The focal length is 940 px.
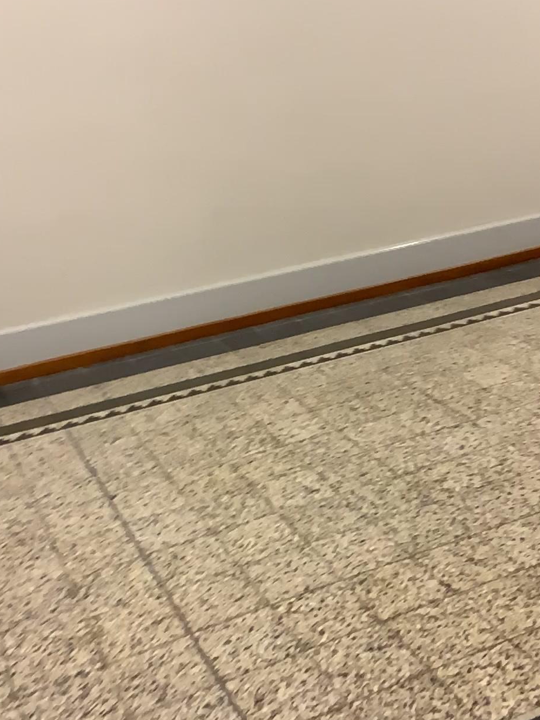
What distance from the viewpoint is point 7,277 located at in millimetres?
3930

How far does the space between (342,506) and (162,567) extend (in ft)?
1.82

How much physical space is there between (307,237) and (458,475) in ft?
6.34

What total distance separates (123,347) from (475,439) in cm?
179

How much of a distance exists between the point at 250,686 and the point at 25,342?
2.37 metres

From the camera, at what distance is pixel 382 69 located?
14.3 ft

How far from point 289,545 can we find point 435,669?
2.07 ft

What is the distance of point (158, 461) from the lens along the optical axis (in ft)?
10.1

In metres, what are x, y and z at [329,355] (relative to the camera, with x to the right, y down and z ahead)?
(0.25, -0.02, 3.85)

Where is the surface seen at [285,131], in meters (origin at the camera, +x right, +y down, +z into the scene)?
(0.07, -1.03, 4.24)

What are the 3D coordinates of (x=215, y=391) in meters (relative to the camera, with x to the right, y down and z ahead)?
(-0.21, 0.12, 3.60)

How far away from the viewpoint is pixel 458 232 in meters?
4.76

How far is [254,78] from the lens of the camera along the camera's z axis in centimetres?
411

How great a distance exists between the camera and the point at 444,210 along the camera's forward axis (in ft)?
15.4

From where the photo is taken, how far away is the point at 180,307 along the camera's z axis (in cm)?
425

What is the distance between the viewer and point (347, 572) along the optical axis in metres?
2.37

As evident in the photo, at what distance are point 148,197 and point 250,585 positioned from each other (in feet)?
7.17

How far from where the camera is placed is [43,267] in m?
3.98
